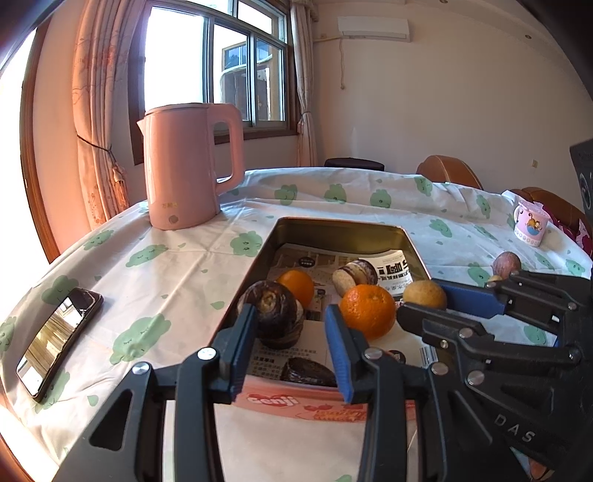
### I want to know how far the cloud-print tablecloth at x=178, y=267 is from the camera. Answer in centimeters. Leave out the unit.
25.1

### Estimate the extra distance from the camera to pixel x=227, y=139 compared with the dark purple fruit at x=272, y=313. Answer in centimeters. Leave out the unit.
119.3

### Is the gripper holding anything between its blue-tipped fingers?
No, nothing appears held.

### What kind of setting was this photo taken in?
It was taken indoors, at a cloth-covered table in a room with a curtained window.

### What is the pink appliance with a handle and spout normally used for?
It is normally used for boiling water.

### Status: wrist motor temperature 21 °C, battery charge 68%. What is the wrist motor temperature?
The wrist motor temperature is 21 °C.

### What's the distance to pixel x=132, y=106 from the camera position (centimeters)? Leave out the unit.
66.7

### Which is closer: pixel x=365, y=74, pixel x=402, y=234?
pixel x=402, y=234

